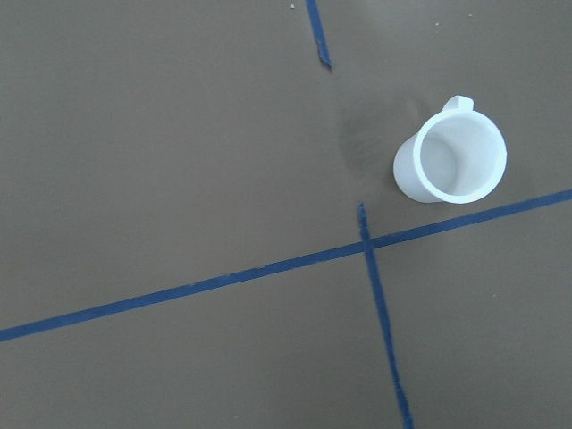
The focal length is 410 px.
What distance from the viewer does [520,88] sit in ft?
1.38

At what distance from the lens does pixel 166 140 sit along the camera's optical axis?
39.3 centimetres

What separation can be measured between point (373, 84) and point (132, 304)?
312 millimetres

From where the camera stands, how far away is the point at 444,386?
39.5 centimetres

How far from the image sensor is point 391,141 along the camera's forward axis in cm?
40.9

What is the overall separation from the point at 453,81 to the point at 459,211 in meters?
0.13

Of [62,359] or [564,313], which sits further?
[564,313]

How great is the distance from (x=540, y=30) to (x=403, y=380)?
38.1 cm

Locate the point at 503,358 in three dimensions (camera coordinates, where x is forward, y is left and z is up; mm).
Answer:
(401, -211, -138)

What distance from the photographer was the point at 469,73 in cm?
41.9

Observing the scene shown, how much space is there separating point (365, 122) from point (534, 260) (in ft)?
0.71

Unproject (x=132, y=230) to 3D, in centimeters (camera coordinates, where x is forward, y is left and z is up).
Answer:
(38.4, 14.2, -1.3)

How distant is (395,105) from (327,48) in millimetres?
87

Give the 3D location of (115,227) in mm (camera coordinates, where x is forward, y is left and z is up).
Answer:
(384, 157, -10)

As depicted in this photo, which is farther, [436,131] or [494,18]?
[494,18]

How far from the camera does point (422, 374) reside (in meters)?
0.40

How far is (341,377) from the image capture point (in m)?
0.39

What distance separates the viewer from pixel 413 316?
0.40 meters

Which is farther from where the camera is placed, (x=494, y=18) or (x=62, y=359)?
(x=494, y=18)

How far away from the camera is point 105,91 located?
39.2 cm

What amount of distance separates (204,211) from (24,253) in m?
0.17
